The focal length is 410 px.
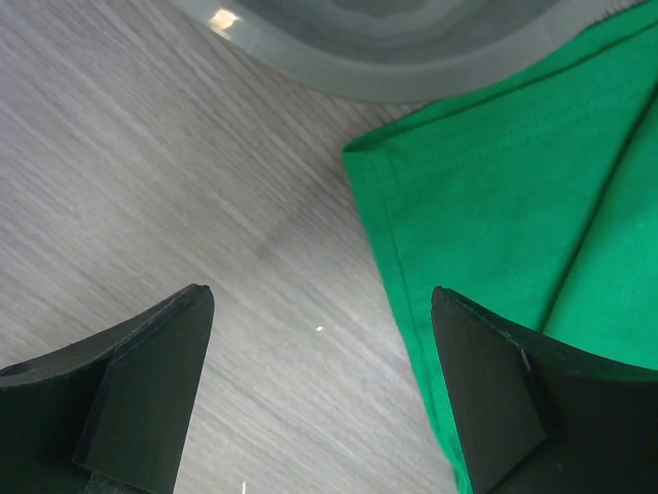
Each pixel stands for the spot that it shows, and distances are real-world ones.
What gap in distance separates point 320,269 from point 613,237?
124 mm

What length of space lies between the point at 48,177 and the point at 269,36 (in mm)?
134

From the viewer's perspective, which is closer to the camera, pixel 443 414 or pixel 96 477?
pixel 96 477

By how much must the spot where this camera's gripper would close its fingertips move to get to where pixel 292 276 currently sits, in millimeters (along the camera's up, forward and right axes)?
(6, 32, -13)

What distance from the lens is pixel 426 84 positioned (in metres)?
0.09

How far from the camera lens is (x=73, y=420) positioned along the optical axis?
6.9 cm

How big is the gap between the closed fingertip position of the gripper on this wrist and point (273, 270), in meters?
0.04

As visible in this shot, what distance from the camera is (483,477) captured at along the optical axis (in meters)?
0.10

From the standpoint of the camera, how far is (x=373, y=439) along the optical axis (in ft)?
0.70

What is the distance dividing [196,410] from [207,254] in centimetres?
9.0

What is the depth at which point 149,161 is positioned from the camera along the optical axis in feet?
0.54

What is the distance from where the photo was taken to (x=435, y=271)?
0.576 feet

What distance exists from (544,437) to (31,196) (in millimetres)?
204

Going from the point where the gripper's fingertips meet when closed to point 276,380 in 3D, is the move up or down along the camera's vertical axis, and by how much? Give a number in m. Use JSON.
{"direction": "down", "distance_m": 0.048}

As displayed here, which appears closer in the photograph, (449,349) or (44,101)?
(449,349)

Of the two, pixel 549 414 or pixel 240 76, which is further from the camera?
pixel 240 76

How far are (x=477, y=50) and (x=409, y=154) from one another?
0.229 ft

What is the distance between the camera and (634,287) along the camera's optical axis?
0.575 feet

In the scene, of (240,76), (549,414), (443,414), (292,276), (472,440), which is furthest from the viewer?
(443,414)

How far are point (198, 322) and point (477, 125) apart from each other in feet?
0.41

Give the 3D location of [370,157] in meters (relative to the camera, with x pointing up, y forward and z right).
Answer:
(0.036, 0.161, 0.016)

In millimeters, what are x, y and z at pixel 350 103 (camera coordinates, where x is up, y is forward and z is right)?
(56, 154, 8)

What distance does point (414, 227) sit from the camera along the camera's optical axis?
0.17 m

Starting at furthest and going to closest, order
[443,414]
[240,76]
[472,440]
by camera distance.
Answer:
[443,414] > [240,76] > [472,440]

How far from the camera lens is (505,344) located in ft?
0.30

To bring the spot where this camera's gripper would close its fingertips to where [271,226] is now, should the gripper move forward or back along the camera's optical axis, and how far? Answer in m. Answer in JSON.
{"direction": "forward", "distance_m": 0.024}

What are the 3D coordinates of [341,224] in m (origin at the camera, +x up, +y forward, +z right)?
(0.010, 0.172, 0.005)
